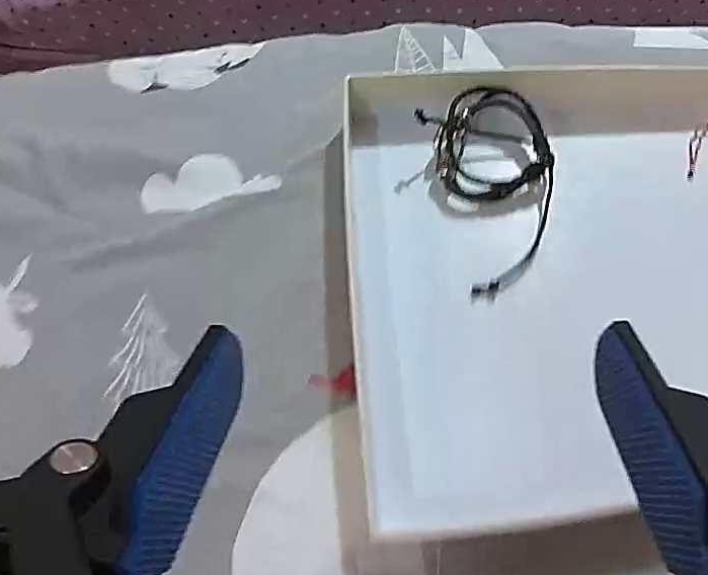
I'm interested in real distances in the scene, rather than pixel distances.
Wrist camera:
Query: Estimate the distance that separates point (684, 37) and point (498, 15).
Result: Somewhere around 62.8 centimetres.
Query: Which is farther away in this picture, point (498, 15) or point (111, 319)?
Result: Point (498, 15) lies farther out.
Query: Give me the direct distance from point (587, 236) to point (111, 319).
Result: Straight line: 24.9 centimetres.
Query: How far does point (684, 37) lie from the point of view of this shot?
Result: It's about 38.1 centimetres away.
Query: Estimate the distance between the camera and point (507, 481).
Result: That's 26.0 centimetres.
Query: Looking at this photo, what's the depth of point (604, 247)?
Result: It's 30.8 centimetres away.
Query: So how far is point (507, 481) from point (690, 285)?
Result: Around 14.1 centimetres, point to point.
